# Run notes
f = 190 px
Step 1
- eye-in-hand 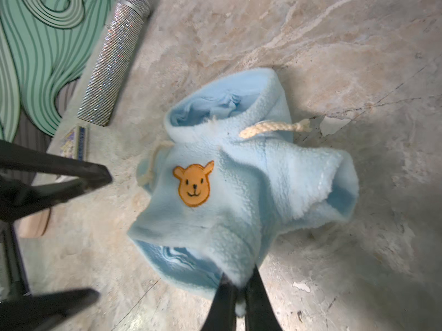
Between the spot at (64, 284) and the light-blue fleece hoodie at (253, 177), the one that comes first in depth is the light-blue fleece hoodie at (253, 177).
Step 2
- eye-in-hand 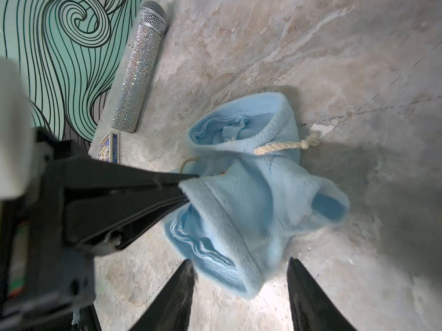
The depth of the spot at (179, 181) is 137 mm.
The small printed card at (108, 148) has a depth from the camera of 412 mm.
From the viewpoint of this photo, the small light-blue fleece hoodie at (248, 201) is 126 mm away.
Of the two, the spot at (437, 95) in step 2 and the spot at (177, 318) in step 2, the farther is the spot at (437, 95) in step 2.
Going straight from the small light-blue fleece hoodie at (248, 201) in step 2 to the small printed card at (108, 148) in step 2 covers 383 mm.
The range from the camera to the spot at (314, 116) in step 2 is 164 mm.
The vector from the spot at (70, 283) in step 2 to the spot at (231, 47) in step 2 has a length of 270 mm.
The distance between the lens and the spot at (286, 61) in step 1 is 169 mm.
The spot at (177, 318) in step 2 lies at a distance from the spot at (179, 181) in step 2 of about 77 mm.
